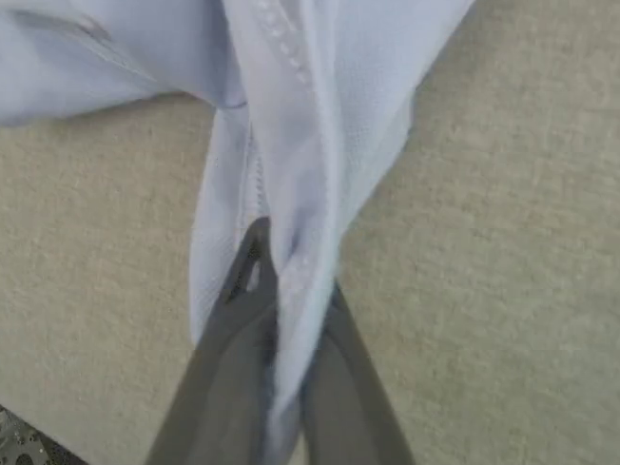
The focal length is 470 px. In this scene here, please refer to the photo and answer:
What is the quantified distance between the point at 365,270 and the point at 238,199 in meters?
0.04

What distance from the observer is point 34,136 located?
17.8 cm

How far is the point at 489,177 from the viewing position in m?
0.13

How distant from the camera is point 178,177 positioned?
6.18 inches

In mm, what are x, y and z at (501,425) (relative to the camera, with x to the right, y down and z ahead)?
(48, 48, 128)

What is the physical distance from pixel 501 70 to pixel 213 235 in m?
0.09

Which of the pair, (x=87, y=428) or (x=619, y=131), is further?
(x=87, y=428)

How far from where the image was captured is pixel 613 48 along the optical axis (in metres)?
0.12

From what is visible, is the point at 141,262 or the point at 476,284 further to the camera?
the point at 141,262

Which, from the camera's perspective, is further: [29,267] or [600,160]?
[29,267]

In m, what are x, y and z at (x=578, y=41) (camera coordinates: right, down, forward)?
(0.069, -0.049, 0.121)

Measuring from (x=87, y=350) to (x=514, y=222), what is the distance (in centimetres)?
14.8

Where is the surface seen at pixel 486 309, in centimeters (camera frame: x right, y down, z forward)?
(4.5, 2.0, 12.8)

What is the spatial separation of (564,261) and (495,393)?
3.8cm

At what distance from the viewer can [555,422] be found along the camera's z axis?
12.4 centimetres

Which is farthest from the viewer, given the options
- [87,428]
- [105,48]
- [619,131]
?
[87,428]

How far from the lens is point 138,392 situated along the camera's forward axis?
0.532 feet

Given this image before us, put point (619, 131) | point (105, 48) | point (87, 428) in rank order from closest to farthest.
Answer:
1. point (619, 131)
2. point (105, 48)
3. point (87, 428)

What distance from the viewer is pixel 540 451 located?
4.92 inches

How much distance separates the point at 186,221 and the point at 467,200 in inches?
3.43

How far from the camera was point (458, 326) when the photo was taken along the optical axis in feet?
0.43

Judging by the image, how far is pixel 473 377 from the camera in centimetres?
12.9

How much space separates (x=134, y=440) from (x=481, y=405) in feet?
0.37
